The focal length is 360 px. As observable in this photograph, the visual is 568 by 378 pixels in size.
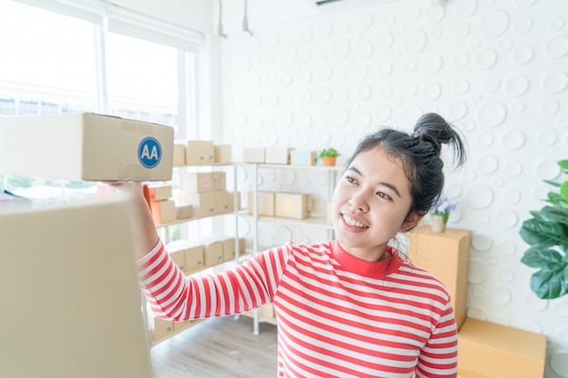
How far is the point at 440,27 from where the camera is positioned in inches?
89.6

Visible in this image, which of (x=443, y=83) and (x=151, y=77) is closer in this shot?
(x=443, y=83)

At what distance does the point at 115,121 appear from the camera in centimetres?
46

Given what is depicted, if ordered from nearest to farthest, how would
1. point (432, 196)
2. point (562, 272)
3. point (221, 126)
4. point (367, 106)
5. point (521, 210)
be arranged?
1. point (432, 196)
2. point (562, 272)
3. point (521, 210)
4. point (367, 106)
5. point (221, 126)

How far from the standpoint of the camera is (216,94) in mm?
3312

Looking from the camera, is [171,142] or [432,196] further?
[432,196]

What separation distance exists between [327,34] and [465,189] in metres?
1.50

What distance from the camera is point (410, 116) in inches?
95.3

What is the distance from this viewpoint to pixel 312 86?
9.28ft

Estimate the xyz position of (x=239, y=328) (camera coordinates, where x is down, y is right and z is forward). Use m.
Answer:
(1.16, -0.37, 2.96)

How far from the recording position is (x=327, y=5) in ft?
8.15

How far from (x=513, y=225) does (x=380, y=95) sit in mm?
1182

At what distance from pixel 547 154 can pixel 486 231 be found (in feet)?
1.82

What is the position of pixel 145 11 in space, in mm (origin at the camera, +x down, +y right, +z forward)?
(-1321, -1028, 2652)

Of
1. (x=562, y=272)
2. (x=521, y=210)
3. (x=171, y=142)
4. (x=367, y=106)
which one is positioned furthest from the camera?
(x=367, y=106)

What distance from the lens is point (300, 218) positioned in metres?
2.75

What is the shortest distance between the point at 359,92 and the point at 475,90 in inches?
29.8

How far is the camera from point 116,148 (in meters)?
0.46

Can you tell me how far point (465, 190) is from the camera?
7.45 ft

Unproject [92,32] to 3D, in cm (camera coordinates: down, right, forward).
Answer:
(-109, -134, 249)

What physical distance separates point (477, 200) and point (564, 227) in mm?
599

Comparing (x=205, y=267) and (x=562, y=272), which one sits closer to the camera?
(x=562, y=272)

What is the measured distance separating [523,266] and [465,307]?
0.44 metres
